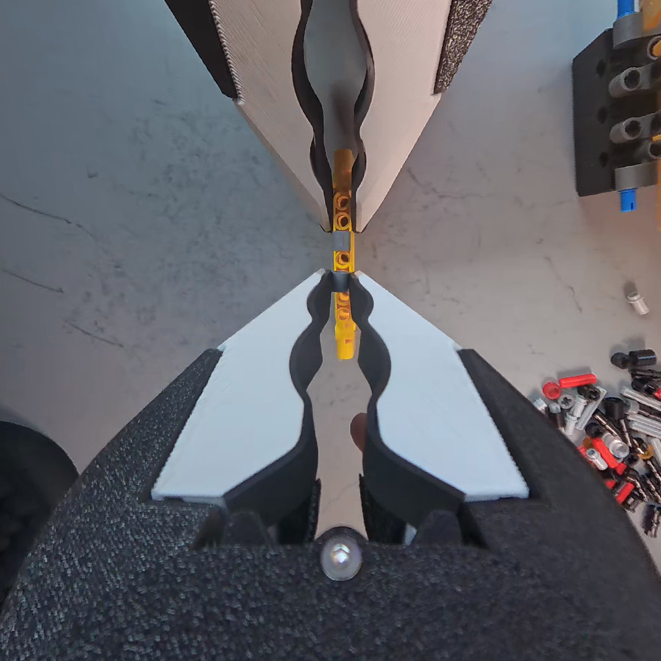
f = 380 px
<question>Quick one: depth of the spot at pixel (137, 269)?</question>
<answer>Roughly 0.197 m.</answer>
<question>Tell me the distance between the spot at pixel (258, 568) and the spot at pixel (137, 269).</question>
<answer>Roughly 0.182 m.</answer>
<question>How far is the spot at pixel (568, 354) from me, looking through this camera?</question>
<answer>Roughly 0.181 m.</answer>
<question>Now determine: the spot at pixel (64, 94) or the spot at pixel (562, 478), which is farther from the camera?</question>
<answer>The spot at pixel (64, 94).</answer>
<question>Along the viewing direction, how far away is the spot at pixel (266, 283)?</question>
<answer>Roughly 0.191 m.</answer>
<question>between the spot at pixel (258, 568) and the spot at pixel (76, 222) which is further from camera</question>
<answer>The spot at pixel (76, 222).</answer>
